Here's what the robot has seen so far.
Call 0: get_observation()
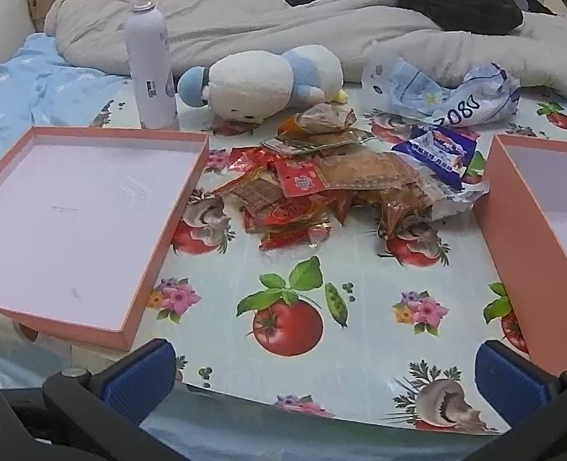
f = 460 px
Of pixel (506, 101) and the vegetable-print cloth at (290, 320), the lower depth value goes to the vegetable-print cloth at (290, 320).
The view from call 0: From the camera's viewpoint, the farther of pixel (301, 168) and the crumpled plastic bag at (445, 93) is the crumpled plastic bag at (445, 93).
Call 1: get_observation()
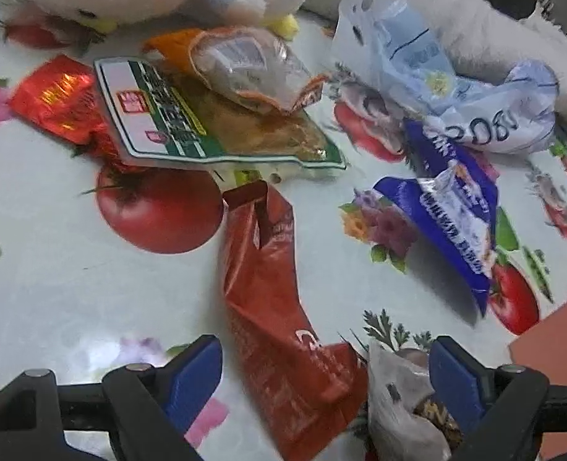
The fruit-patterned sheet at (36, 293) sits 17.0 cm from the camera.
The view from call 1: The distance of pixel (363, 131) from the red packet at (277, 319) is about 20.5 cm.
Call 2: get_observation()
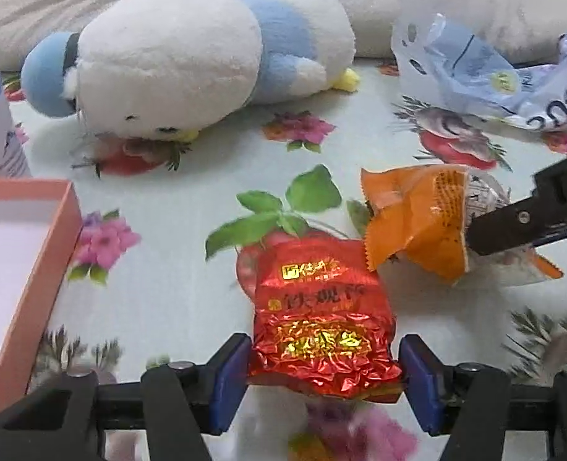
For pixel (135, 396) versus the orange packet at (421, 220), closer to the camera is pixel (135, 396).
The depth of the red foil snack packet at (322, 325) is 15.5 cm.
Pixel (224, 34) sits 27.5 cm from the camera.
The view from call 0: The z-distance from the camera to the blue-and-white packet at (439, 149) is 63.2 cm.
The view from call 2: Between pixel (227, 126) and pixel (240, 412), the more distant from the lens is pixel (227, 126).
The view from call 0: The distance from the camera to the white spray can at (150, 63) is 57.7 cm.
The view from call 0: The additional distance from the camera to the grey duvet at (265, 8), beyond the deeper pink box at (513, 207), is 50.4 cm.
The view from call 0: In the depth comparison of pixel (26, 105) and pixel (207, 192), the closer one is pixel (207, 192).
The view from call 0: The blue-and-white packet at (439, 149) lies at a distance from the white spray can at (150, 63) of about 42.3 cm.
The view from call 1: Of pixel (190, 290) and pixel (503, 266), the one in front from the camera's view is pixel (190, 290).
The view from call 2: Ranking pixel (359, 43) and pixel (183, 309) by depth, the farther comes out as pixel (359, 43).
